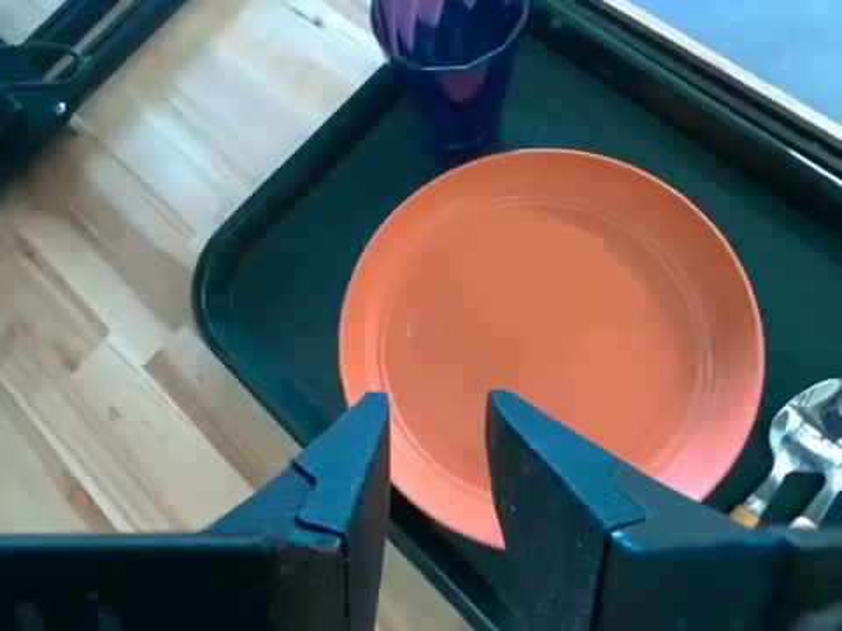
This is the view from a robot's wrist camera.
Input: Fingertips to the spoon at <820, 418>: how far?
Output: 337 mm in a straight line.
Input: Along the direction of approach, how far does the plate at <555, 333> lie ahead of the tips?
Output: 251 mm forward.
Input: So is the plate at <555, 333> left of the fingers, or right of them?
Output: Should be right.
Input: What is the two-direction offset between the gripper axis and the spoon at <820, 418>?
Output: Go 246 mm right and 118 mm down.
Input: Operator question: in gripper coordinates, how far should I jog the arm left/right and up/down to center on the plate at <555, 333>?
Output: It's 98 mm right and 86 mm down.
